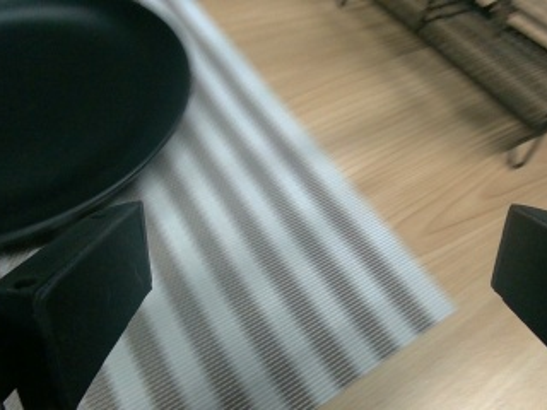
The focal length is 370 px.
Relative to the camera, is pixel (x=7, y=46) nearer than pixel (x=467, y=378)? Return a boolean.
false
Please tell me the depth of pixel (x=282, y=58) as seen from the camera. Roughly is fine. Write numbers in words.
eleven inches
pixel (x=322, y=212) further than 10 inches from cam
Return a boolean.
false
What's the distance from my viewpoint to pixel (x=388, y=26)? Roughly is fine. Write numbers in words.
twelve inches
Distance of pixel (x=276, y=149) from the lens? Roughly is fine. Write numbers in words.
nine inches
Now find how far pixel (x=276, y=149) is from pixel (x=7, y=46). Roughly is fine. Write numbers in words.
seven inches
Please verify whether the lens is less than 6 inches from pixel (x=448, y=72). Return a boolean.
false
how far is it pixel (x=448, y=72) to pixel (x=467, y=378)
Roughly is fine. Write numbers in words.
nine inches
